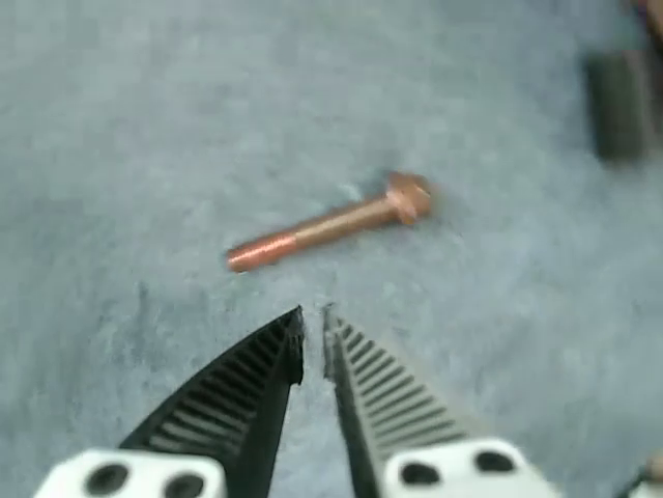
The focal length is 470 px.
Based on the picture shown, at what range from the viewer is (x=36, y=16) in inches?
6.28

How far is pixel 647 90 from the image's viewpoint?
131 millimetres

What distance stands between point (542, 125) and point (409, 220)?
51mm

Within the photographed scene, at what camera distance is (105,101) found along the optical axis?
0.17 m

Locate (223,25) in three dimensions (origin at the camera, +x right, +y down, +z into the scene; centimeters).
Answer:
(-3.5, -7.2, 15.2)

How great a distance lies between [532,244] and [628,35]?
6.8 centimetres

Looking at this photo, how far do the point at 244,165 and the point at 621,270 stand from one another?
135 millimetres

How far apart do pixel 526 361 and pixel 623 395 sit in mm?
39

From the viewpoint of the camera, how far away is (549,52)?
14.2cm

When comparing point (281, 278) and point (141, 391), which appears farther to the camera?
point (141, 391)

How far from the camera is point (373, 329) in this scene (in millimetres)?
180

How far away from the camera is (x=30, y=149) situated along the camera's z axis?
0.17 metres

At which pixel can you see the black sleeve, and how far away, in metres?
(622,103), 0.133 metres

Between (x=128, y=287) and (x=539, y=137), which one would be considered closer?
(x=539, y=137)

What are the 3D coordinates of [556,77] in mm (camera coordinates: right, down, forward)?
(69, -52, 144)

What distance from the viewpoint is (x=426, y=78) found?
14.8 cm

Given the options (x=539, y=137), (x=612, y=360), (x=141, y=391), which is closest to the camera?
(x=539, y=137)

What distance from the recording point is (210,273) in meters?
0.18

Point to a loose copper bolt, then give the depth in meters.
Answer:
[332,223], 0.165 meters
